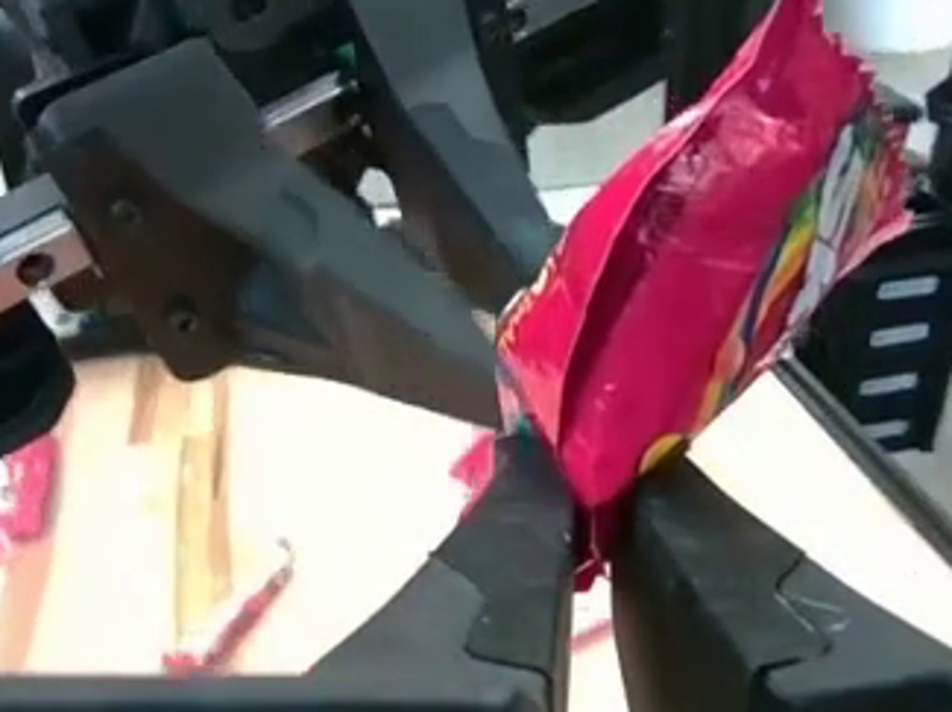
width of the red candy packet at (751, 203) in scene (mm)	25
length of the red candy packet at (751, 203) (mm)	47
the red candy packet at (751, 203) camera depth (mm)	89
